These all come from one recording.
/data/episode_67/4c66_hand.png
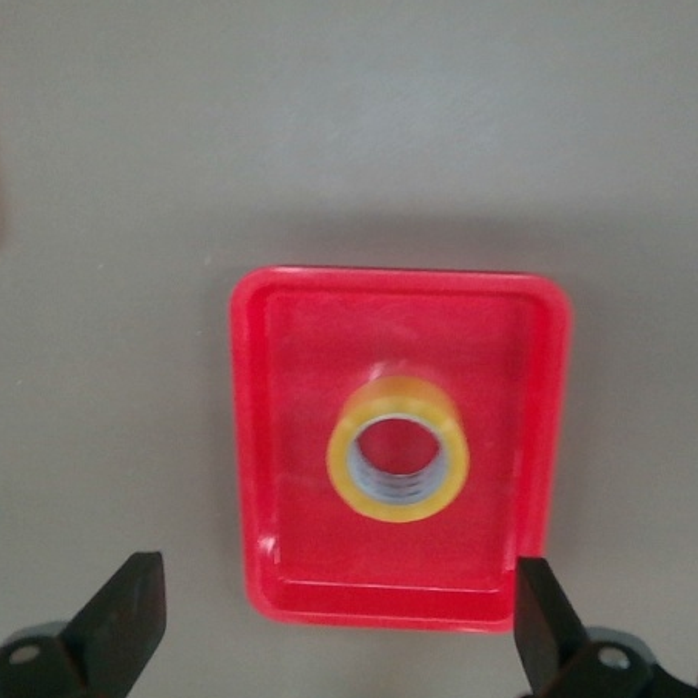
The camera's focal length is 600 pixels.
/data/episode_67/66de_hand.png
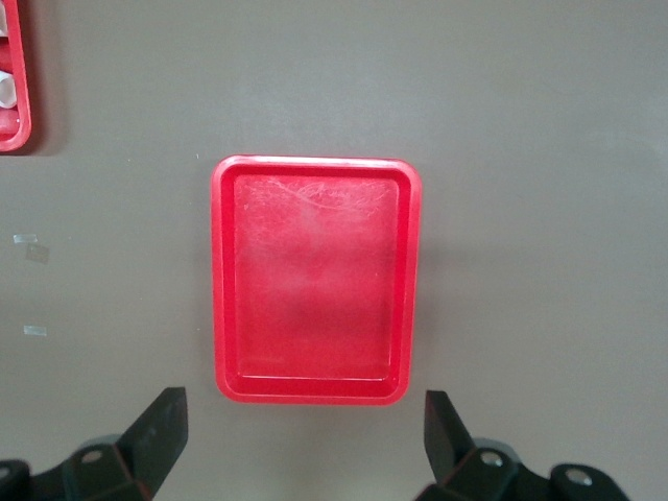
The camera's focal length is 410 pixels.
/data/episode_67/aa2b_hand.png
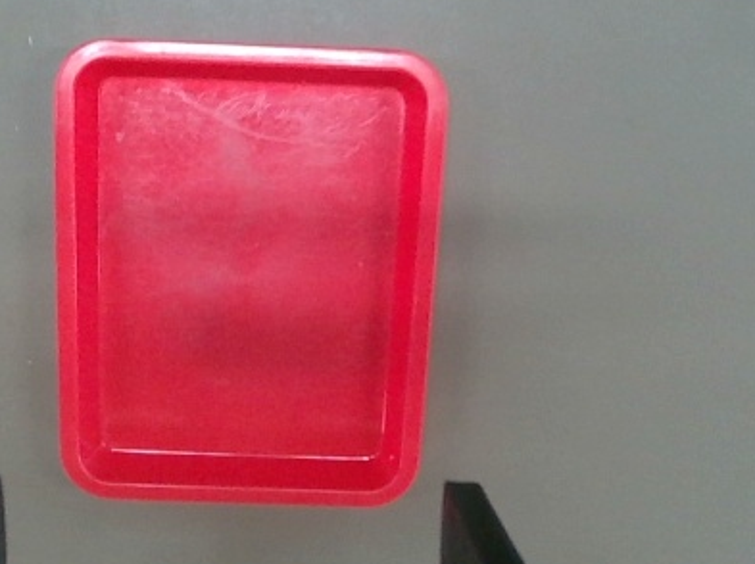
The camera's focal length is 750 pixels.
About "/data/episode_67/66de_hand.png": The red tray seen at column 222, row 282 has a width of 267 mm.
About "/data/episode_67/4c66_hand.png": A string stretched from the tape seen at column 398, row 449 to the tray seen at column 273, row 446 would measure 111 mm.
